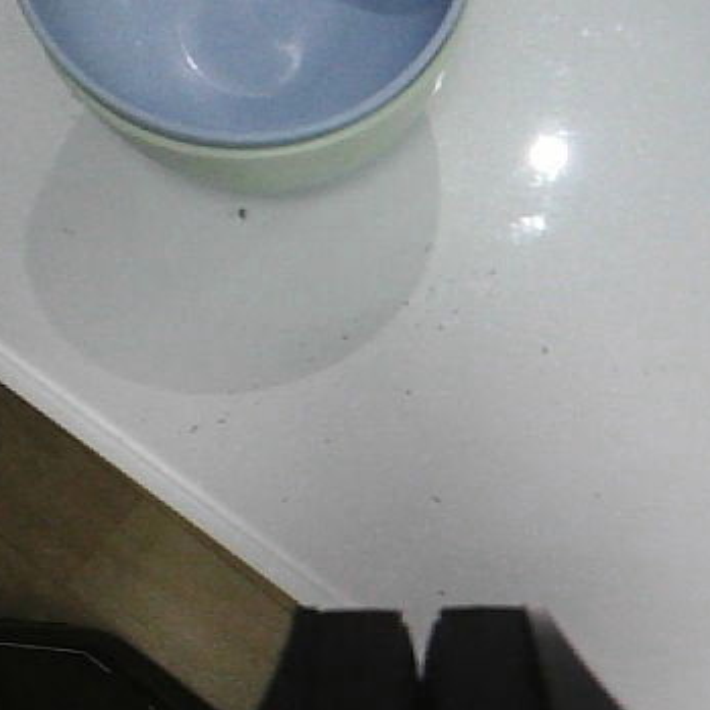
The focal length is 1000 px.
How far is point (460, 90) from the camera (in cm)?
36.1
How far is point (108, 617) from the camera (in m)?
1.069
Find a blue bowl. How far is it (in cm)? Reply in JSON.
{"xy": [243, 49], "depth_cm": 35.5}
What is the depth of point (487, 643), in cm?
10.5
